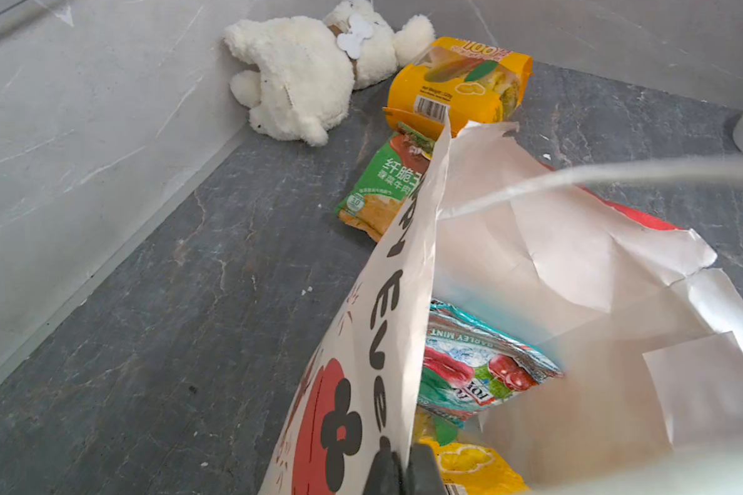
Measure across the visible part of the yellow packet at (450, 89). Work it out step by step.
Real size ≈ 15.5 cm
Edges: (397, 76), (516, 107)
Apparent size = √((516 - 397)² + (107 - 76)²) = 123 px
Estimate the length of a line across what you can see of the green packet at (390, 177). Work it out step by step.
Real size ≈ 11.5 cm
Edges: (356, 227), (414, 144)
Apparent size = √((414 - 356)² + (227 - 144)²) = 101 px
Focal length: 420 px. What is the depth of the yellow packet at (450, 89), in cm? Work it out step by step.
Depth = focal length × real size / apparent size = 420 × 15.5 / 123 = 52.9 cm
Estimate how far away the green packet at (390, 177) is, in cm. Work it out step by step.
Depth = focal length × real size / apparent size = 420 × 11.5 / 101 = 47.8 cm
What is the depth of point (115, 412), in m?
0.378
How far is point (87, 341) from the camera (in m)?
0.418
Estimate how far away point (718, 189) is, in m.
0.485
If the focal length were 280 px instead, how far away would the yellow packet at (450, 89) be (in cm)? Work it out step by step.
Depth = focal length × real size / apparent size = 280 × 15.5 / 123 = 35.3 cm
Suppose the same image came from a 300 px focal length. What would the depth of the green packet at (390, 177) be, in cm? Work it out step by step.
Depth = focal length × real size / apparent size = 300 × 11.5 / 101 = 34.2 cm
